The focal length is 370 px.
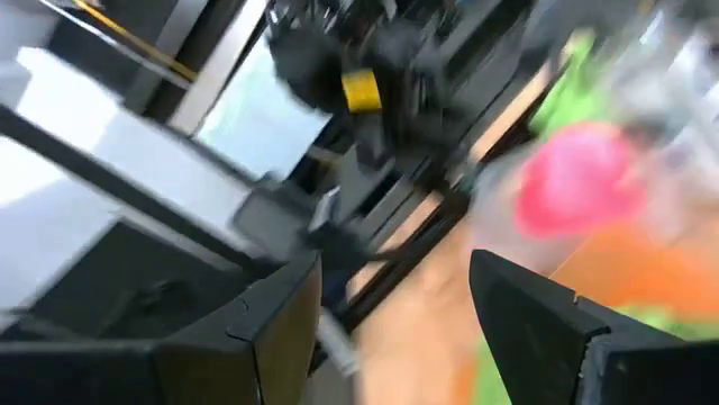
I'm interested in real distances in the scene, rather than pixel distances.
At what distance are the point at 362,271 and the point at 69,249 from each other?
2.263 metres

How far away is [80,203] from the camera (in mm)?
2432

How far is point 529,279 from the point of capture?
84 mm

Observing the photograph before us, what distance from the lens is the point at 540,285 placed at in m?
0.081

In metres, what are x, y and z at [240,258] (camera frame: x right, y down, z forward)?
(-0.252, 0.106, 0.734)

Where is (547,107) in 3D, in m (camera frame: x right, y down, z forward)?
(0.314, -0.169, 0.630)

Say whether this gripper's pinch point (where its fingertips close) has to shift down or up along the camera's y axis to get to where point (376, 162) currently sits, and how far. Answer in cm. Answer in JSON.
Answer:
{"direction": "up", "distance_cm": 6.2}

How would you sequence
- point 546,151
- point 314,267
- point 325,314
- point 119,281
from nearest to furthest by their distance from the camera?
point 314,267 < point 546,151 < point 325,314 < point 119,281

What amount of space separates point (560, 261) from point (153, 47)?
399.6 centimetres

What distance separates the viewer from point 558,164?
49.6cm

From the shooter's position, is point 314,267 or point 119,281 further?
point 119,281

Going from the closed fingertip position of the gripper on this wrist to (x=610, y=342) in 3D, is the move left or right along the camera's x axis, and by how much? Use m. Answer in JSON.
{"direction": "right", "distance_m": 0.028}

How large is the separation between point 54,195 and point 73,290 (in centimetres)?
86.4

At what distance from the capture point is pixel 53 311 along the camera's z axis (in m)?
1.848

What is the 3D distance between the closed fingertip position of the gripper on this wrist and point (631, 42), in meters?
0.313

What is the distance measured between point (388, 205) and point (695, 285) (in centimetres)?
79.6

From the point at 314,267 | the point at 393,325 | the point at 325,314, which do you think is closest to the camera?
the point at 314,267

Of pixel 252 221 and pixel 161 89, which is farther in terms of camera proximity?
pixel 161 89

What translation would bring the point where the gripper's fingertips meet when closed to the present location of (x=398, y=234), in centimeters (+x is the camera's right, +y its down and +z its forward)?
(6.8, 5.4, 79.7)

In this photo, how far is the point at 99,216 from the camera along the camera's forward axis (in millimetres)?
2437

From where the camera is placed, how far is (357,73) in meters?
0.385

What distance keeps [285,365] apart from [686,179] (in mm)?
440

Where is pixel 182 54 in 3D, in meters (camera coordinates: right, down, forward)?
(-1.766, -1.445, 3.485)

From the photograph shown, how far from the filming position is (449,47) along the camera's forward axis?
1028mm

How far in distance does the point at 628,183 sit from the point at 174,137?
3835 millimetres

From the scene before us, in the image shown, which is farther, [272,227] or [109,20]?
[109,20]

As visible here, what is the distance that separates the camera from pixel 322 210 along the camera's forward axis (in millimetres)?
1969
